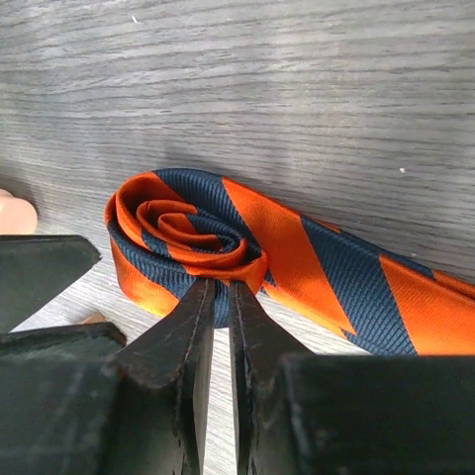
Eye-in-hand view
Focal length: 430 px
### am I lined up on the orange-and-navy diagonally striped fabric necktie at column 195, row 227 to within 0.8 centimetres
No

